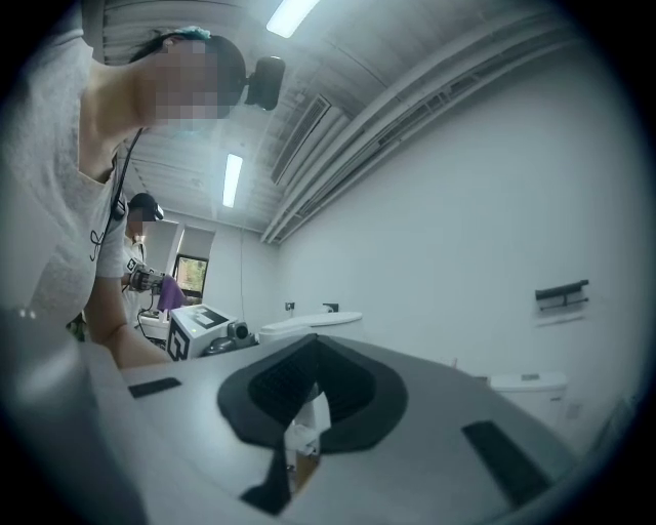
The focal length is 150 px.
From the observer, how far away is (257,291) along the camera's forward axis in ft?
10.526

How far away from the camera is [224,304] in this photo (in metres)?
2.784

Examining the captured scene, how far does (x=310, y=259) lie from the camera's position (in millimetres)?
2261

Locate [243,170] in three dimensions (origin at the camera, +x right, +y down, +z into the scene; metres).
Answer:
(-1.173, -1.249, 1.809)

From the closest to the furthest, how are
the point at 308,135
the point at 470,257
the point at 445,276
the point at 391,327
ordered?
the point at 470,257
the point at 445,276
the point at 391,327
the point at 308,135

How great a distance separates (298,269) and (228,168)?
1.755 metres

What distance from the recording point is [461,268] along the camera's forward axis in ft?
2.465

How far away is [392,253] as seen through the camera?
3.870 feet

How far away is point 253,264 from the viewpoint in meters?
3.287

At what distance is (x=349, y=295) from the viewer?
4.893 ft

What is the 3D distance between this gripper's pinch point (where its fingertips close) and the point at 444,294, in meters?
1.022

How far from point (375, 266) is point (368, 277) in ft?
0.397

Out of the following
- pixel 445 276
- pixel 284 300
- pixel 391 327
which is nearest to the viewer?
pixel 445 276

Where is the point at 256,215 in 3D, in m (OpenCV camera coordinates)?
(-1.459, -0.922, 2.933)

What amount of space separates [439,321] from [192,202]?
3938 mm

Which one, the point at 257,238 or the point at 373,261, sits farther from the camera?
the point at 257,238

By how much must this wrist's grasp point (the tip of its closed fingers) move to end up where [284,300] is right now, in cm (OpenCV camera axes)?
(-82.8, 71.1, 273.6)

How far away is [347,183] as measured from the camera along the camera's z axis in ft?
5.418

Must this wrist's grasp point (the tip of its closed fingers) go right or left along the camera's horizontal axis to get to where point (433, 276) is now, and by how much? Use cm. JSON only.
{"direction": "right", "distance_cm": 68.7}

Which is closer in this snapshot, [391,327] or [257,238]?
[391,327]

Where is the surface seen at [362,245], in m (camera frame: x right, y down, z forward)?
(0.328, -0.148, 1.464)

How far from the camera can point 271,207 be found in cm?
267.5

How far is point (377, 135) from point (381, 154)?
0.586 ft

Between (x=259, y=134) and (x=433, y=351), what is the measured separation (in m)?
2.475

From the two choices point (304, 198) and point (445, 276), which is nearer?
point (445, 276)

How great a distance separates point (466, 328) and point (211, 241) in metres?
4.080

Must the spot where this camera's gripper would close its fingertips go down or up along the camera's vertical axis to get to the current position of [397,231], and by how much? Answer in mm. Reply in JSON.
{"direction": "up", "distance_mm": 291}
